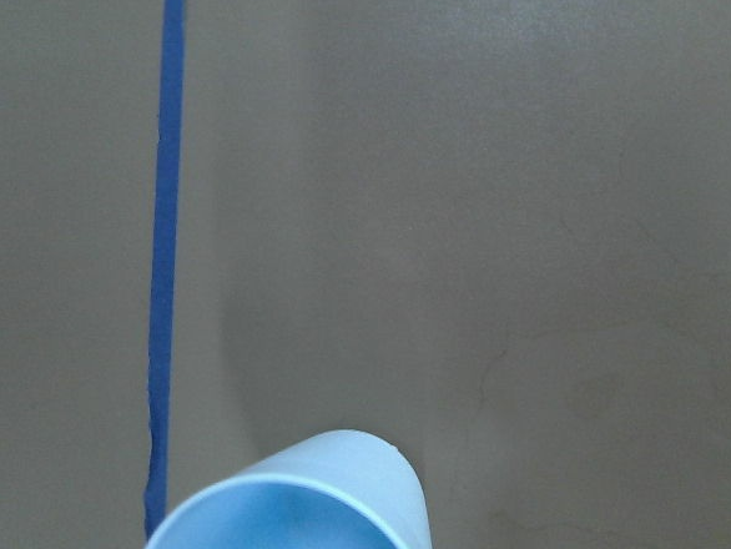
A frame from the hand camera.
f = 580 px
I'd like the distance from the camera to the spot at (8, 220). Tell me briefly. 0.247 meters from the camera.
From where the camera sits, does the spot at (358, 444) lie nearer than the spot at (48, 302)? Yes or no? Yes.
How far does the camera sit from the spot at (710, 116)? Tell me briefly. 0.198 meters.
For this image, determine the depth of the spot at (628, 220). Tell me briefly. 0.203 meters or so.
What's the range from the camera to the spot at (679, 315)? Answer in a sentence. It's 0.199 meters away.
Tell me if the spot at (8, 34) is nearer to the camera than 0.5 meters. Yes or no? Yes.
